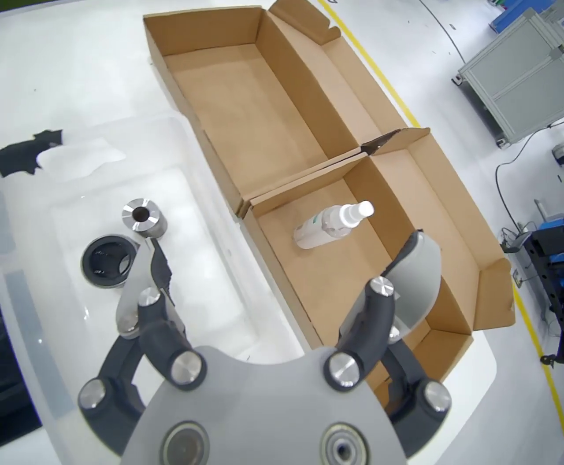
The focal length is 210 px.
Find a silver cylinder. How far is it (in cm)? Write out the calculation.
Location: (142, 215)
Endpoints: (131, 229), (158, 209)
Apparent size = √((158 − 131)² + (229 − 209)²) = 34 px
True size ≈ 3.6 cm
Depth = focal length × true size / apparent size = 210 × 3.6 / 34 = 22.2 cm
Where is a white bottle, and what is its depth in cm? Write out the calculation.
Location: (333, 223)
Endpoints: (326, 209), (341, 238)
Apparent size = √((341 − 326)² + (238 − 209)²) = 33 px
True size ≈ 3.7 cm
Depth = focal length × true size / apparent size = 210 × 3.7 / 33 = 23.5 cm
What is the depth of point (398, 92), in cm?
164.8
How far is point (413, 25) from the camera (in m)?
2.15
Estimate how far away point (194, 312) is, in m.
0.26
